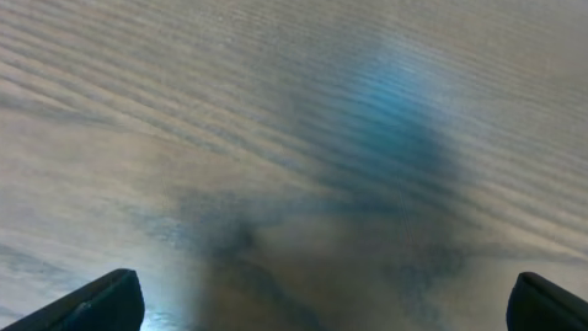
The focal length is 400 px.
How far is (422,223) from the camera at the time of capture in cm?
19.3

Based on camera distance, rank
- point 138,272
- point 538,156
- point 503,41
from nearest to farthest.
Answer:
point 138,272, point 538,156, point 503,41

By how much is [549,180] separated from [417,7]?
12.3 centimetres

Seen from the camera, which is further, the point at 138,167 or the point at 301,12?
the point at 301,12

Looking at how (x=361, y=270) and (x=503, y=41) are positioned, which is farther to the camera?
(x=503, y=41)

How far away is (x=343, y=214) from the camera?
19.0cm

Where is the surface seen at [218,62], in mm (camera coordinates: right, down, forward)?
(-39, -54, 208)

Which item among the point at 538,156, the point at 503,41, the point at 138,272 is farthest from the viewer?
the point at 503,41

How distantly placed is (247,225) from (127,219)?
5.2 cm

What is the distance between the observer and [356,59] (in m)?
0.22

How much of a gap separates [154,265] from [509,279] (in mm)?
165

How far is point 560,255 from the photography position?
7.63 inches

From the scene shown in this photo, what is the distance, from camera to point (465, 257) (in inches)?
7.46

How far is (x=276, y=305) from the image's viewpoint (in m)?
0.18

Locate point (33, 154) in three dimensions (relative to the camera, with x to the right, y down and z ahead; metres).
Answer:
(-0.116, -0.005, 0.185)

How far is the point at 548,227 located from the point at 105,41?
0.24 meters

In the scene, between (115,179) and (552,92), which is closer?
(115,179)

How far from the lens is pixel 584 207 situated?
0.666 feet

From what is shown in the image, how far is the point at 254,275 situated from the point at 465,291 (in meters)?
0.10

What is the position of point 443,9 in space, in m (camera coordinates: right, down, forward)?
(0.091, -0.095, 0.233)

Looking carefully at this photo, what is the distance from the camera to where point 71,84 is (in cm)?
19.7

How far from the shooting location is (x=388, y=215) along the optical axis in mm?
192

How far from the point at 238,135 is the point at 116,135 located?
5.6 centimetres
